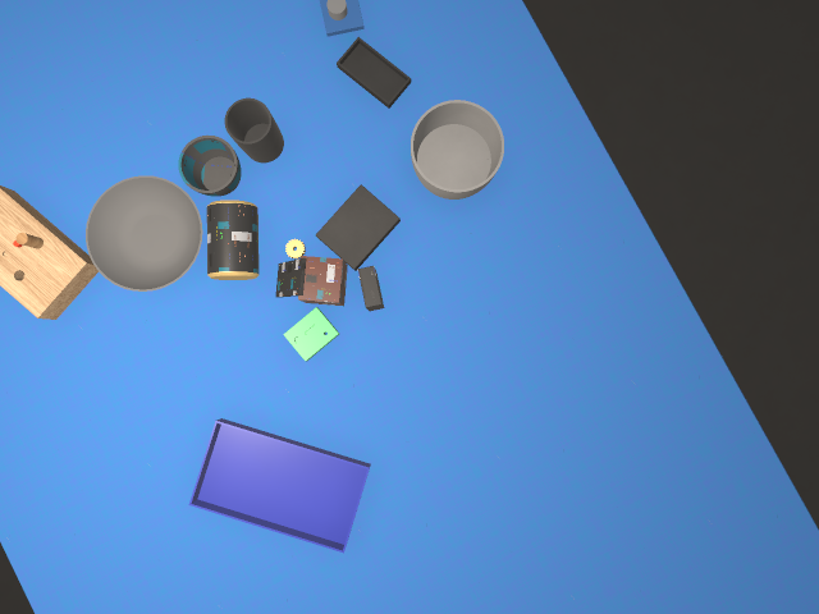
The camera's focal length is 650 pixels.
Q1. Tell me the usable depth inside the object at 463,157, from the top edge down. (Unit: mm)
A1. 73mm

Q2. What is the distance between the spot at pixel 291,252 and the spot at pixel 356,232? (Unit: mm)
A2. 106mm

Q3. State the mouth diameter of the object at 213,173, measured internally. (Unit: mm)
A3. 78mm

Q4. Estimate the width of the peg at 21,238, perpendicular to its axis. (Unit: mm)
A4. 17mm

